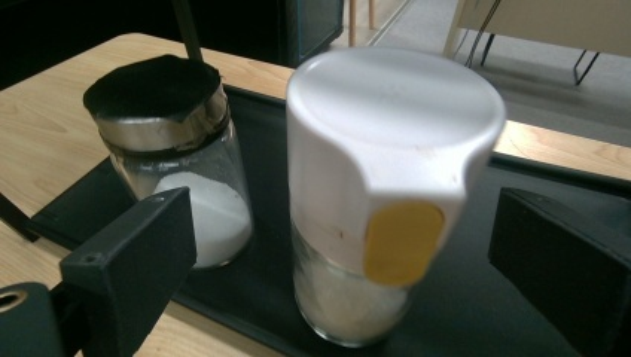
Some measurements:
Input: From which side of the photo should a sideways-moving cover start so that the spice jar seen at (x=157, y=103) stays visible longer than the broad white plastic pour lid, left or right?
Output: Right
Input: Would it be wrong to deny that the spice jar is to the left of the broad white plastic pour lid, from the camera's perspective?
Output: Yes
Input: Cutting a taut straight cable from the camera to each object, which object, the spice jar or the broad white plastic pour lid, gets the longer cable?
Output: The spice jar
Input: If a grayscale depth render shows close things white and distant things black, which would be whiter, the broad white plastic pour lid or the spice jar?
Output: The broad white plastic pour lid
Input: To centre the black shelf tray seen at (x=472, y=317), which direction would be counterproductive to pan, right or left?
Output: Left
